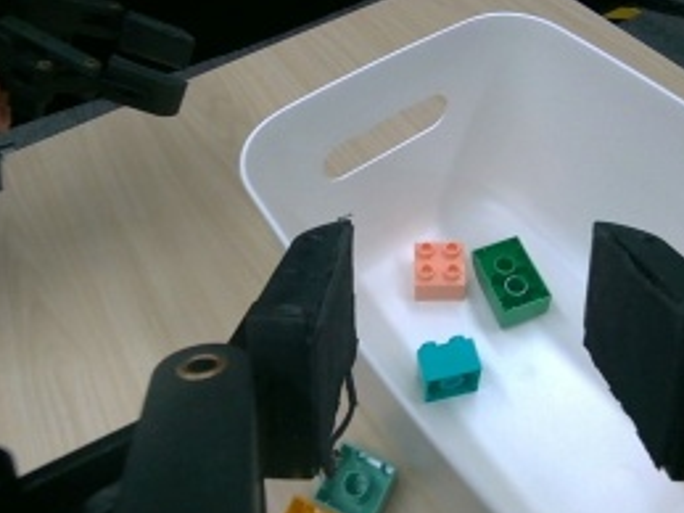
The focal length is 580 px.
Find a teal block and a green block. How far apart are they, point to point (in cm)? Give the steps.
Teal block: pixel (447, 360), depth ≈ 30.9 cm
Green block: pixel (513, 286), depth ≈ 34.6 cm
Difference in the image plane ≈ 5.5 cm
Depth difference = 34.6 − 30.9 = 3.7 cm
Distance = √(difference in the image plane² + depth difference²) = √(5.5² + 3.7²) = 6.6 cm
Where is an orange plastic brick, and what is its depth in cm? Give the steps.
Position in the image: (439, 255)
Edge pixels: (441, 241), (441, 300)
Span in the image = 300 − 241 = 59 px
True span ≈ 3.6 cm
Depth = focal length × true span / span in the image = 580 × 3.6 / 59 = 35.4 cm
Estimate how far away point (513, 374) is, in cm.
33.5
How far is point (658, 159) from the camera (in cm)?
28.5
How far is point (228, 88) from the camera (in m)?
0.496
